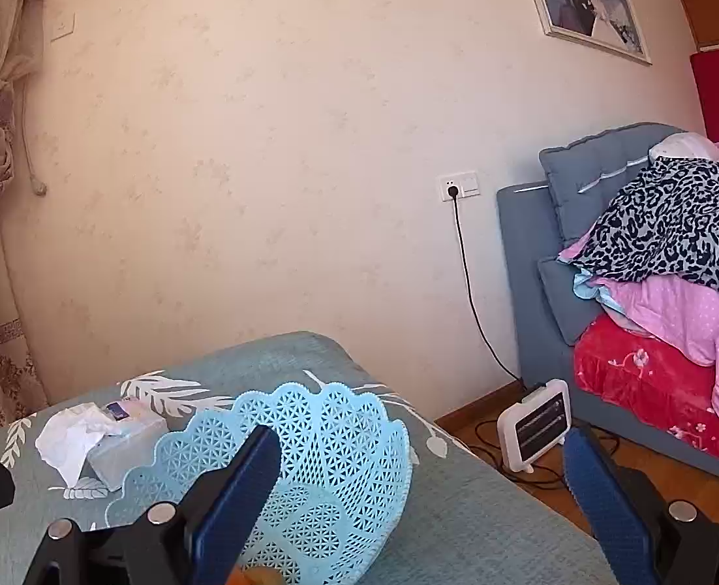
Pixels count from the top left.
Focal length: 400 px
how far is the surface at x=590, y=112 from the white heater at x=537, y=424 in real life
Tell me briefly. About 60.3 in.
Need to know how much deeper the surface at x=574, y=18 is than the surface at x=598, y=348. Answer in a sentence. The surface at x=574, y=18 is 15.7 in farther back.
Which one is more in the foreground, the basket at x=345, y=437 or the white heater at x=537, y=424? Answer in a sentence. The basket is the nearer one.
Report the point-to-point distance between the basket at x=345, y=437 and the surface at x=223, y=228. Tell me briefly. Roughly 38.8 in.
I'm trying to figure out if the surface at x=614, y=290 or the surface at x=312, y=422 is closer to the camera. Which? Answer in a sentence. It looks like the surface at x=312, y=422 is nearer.
